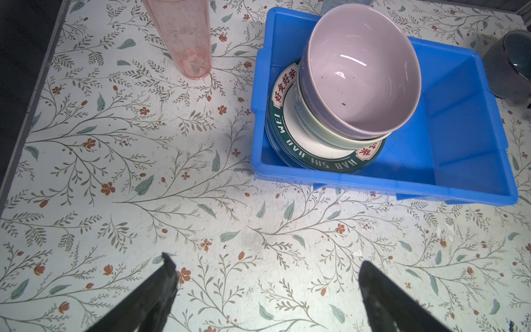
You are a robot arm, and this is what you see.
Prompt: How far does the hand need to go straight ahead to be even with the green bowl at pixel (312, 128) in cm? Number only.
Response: 17.3

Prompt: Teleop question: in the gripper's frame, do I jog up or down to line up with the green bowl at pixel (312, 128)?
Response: up

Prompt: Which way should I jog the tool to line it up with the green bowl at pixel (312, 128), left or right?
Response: right

